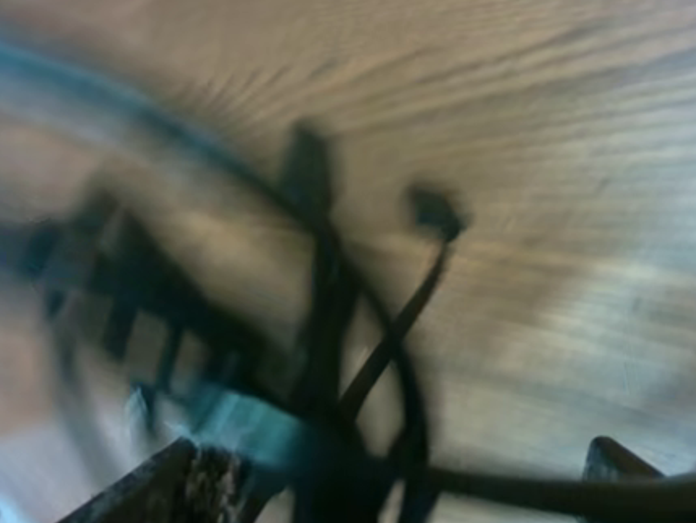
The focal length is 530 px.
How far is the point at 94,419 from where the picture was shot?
2.046 ft

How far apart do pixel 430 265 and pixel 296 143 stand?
5.95 inches

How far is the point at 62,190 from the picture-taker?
2.207ft

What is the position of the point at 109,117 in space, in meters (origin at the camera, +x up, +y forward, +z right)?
(0.153, 0.597, -0.252)

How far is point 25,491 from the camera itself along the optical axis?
753 millimetres

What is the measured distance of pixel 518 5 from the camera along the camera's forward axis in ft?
0.950

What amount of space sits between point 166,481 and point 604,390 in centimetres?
24.4

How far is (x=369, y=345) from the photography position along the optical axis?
14.11 inches

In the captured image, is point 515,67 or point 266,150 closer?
point 515,67

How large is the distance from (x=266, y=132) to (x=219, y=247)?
0.358 feet

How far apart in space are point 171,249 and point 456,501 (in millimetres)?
346

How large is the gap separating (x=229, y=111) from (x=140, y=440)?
339 millimetres

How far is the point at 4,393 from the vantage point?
2.632 ft

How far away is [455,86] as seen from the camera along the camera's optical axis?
0.317 meters

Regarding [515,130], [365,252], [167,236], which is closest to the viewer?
[515,130]

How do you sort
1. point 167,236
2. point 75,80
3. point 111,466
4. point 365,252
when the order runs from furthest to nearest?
point 75,80 > point 111,466 > point 167,236 > point 365,252

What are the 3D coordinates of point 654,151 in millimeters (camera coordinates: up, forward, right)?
(54, 243, 151)

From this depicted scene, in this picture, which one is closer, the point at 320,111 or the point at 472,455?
the point at 472,455

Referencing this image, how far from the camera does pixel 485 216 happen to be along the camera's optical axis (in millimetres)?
303

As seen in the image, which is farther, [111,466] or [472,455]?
[111,466]

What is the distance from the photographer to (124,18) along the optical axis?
576mm

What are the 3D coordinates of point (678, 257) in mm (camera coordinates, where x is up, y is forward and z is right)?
(2, 235, 159)

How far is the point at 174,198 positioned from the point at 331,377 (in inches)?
9.71
